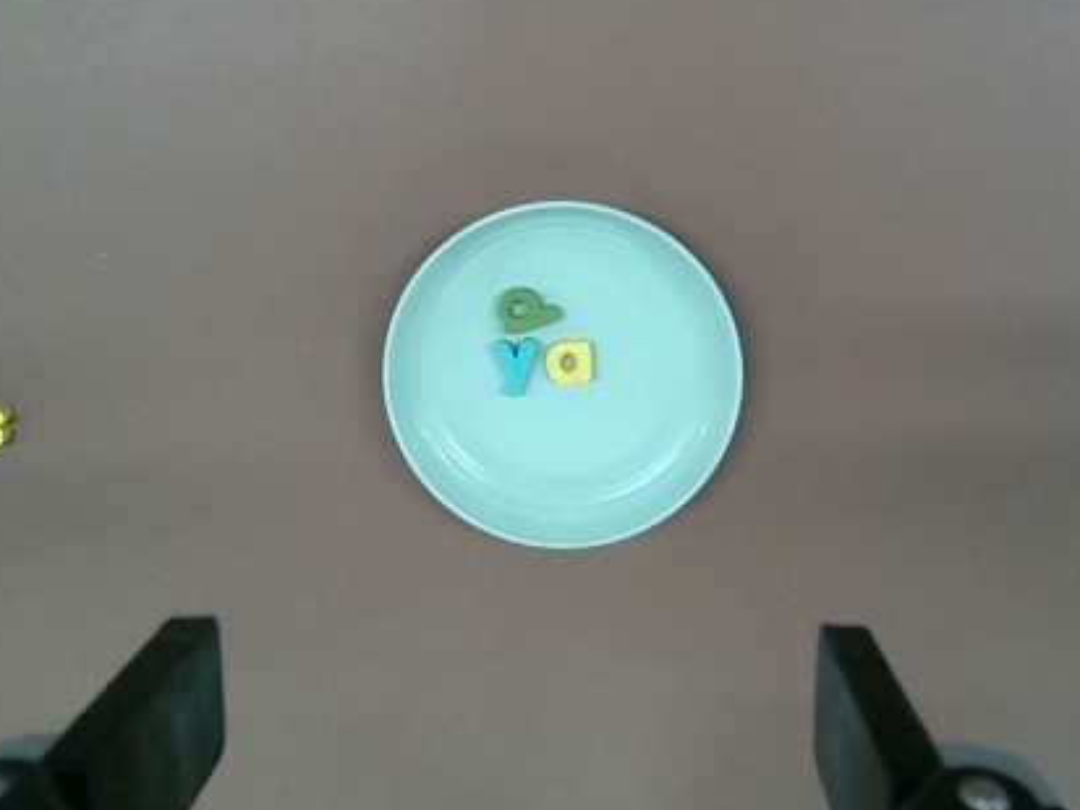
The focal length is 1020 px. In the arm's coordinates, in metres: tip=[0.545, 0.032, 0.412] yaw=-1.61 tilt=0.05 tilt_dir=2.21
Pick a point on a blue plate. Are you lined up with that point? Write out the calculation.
Blue plate: pixel (573, 424)
Going straight down, the gripper lands at: (596, 278)
Error right in the picture ≈ -0.014 m
Error up in the picture ≈ -0.086 m
Picture right, in the arm's axes = (cos(yaw), sin(yaw)) = (cos(-1.61), sin(-1.61)) = (-0.039, -0.999)
Picture up, in the arm's axes = (-sin(yaw), cos(yaw)) = (0.999, -0.039)
Move = error right × picture right + error up × picture up = -0.014 × (-0.039, -0.999) + (-0.086) × (0.999, -0.039) = (-0.085, 0.017) m
Target = tip + move = (0.545, 0.032) + (-0.085, 0.017) = (0.460, 0.049) m
Distance to move = √((-0.085)² + 0.017²) = 0.087 m
Lined up (within 0.02 m)? 0.087 ≥ 0.02, so no
